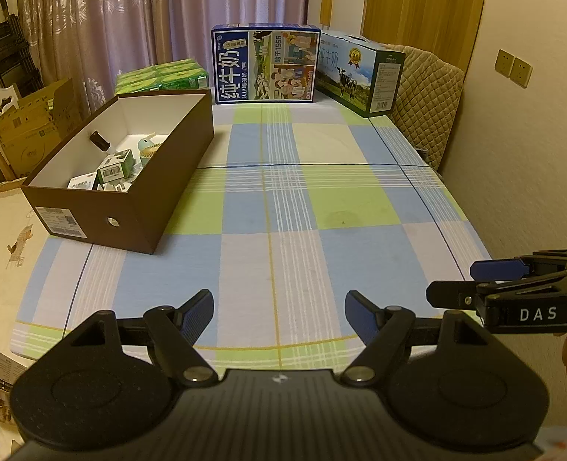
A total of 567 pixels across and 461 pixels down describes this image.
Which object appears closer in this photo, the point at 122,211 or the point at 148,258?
the point at 122,211

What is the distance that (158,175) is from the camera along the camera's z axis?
350mm

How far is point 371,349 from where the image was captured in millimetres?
70

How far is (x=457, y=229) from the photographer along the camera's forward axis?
1.435 feet

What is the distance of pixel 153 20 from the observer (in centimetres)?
108.2

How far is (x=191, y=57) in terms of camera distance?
1.355 m

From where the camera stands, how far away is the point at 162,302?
318 mm

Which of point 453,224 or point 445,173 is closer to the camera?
point 453,224

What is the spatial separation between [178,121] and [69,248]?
1.194 ft

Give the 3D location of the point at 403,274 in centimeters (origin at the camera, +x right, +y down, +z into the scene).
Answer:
(17.3, 6.4, 36.9)

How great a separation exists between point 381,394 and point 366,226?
39.5 centimetres

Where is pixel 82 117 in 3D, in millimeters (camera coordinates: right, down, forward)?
(-1406, -786, 1429)

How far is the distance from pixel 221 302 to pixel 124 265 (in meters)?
0.156

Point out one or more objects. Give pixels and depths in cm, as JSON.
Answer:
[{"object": "blue milk carton box", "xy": [266, 63], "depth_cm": 63.2}, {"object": "quilted chair", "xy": [427, 99], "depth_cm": 83.5}, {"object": "green cow-print box", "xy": [361, 78], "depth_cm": 63.6}, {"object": "black cylinder", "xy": [99, 140], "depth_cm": 45.4}, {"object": "checked tablecloth", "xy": [287, 214], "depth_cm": 43.9}, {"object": "brown open box", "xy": [138, 214], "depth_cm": 31.1}]

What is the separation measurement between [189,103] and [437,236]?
556 millimetres

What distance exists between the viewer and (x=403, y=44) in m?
0.727

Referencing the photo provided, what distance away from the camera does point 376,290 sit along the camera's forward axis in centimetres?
35.0

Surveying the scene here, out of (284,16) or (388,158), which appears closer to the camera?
(388,158)
